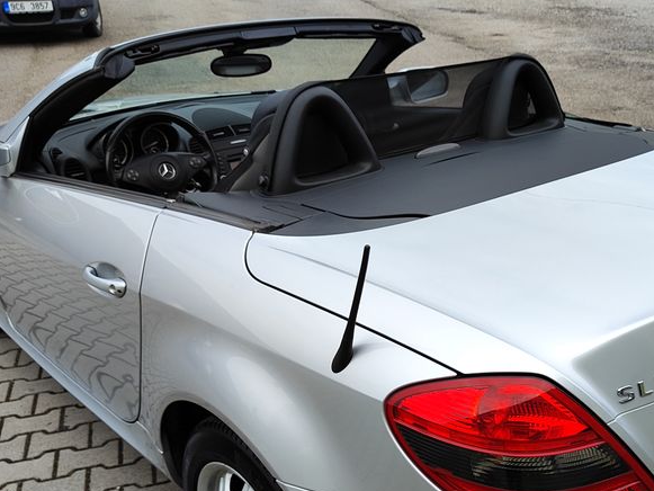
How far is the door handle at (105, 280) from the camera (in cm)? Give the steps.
Edge pixels: (84, 267), (126, 292)
Real span: about 11.2 cm
Span in pixels = sqrt((126 - 84)^2 + (292 - 267)^2) = 49 px
Focal length: about 770 px
Depth = focal length * real span / span in pixels = 770 * 11.2 / 49 = 176.0 cm
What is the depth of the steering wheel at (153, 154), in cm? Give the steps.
Edge pixels: (102, 159), (218, 159)
Real span: about 39.0 cm
Span in pixels = 218 - 102 = 116 px
Depth = focal length * real span / span in pixels = 770 * 39.0 / 116 = 258.9 cm
